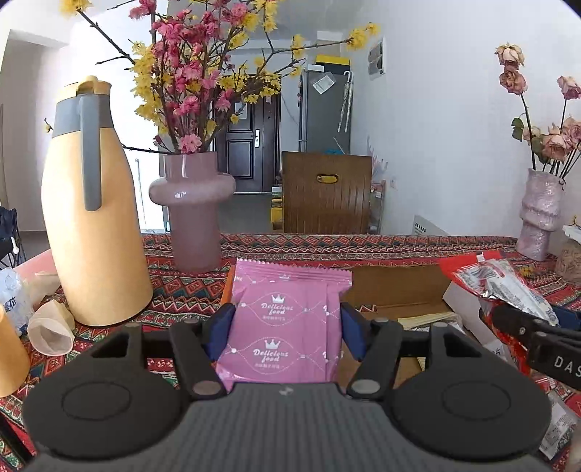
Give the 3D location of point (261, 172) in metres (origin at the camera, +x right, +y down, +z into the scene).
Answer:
(-0.442, -1.205, 4.563)

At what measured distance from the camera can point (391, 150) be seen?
180.9 cm

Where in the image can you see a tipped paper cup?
[51, 327]

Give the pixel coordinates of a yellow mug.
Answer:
(11, 356)

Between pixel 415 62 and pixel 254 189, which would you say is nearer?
pixel 415 62

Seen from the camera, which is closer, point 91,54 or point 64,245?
point 64,245

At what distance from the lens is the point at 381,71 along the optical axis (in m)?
1.77

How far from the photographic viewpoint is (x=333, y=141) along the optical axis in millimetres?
2862

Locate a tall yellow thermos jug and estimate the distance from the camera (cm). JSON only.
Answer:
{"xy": [91, 218], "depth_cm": 24.4}

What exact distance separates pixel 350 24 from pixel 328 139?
151.7 cm

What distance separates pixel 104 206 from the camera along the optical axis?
25.2 centimetres

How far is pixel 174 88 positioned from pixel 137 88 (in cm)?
5.1

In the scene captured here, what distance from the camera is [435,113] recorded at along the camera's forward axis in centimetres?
118.7

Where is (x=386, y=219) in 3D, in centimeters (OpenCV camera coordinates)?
(74.6, -17.4, 194.4)

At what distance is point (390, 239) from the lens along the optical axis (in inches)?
24.40

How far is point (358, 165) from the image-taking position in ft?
3.63

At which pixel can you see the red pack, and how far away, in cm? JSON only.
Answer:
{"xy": [498, 280], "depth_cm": 16.3}

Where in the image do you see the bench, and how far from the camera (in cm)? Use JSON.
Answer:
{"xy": [363, 243], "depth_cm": 59.1}

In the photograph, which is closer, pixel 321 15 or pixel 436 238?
pixel 436 238

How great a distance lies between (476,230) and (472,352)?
1.17 meters

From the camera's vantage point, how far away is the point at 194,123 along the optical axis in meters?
0.34

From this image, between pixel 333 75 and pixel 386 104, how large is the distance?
110.0 centimetres

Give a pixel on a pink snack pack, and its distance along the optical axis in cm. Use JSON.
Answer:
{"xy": [287, 323], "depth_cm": 12.6}
